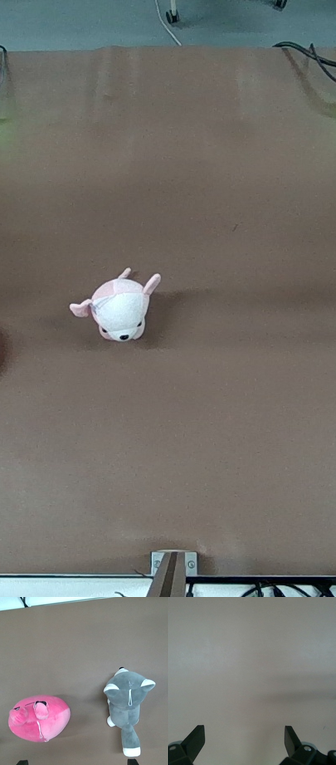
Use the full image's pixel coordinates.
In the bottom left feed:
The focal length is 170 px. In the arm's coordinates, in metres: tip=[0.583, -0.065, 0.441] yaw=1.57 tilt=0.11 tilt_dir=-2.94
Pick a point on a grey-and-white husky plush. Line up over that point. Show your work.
Grey-and-white husky plush: at (127, 701)
Going straight down, the gripper lands at: (88, 716)
Offset right in the picture: about 0.114 m
Offset up in the picture: about 0.054 m
Picture right, in the arm's axes = (cos(yaw), sin(yaw)) = (cos(1.57), sin(1.57)) = (0.001, 1.000)
Picture up, in the arm's axes = (-sin(yaw), cos(yaw)) = (-1.000, 0.001)
Move = offset right * picture right + offset up * picture up = 0.114 * (0.001, 1.000) + 0.054 * (-1.000, 0.001) = (-0.054, 0.114) m
New position = tip + move = (0.583, -0.065) + (-0.054, 0.114) = (0.529, 0.049) m
Length of the move = sqrt((-0.054)^2 + 0.114^2) = 0.126 m
Lined up before the move (within 0.02 m)? 0.126 >= 0.02, so no
